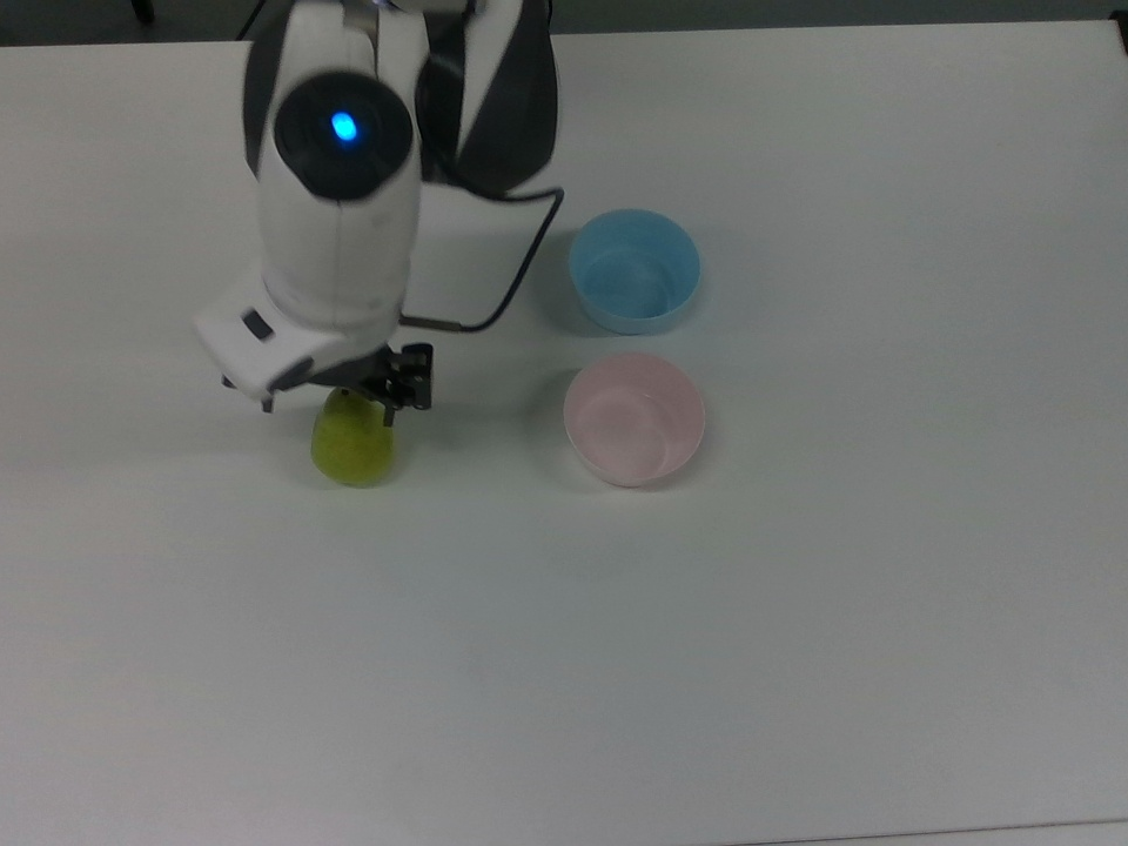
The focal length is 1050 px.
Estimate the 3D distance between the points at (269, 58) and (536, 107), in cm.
14.9
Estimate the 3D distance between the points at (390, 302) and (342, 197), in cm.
11.5
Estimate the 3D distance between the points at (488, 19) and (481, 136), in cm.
6.8
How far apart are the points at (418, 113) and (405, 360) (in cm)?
20.7
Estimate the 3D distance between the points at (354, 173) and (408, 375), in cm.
25.8
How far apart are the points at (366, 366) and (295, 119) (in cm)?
21.6
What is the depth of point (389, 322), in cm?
64.9
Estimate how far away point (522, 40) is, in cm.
59.5
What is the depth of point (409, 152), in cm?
52.3
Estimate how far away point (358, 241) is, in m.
0.538
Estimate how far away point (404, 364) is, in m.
0.743
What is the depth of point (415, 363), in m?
0.743
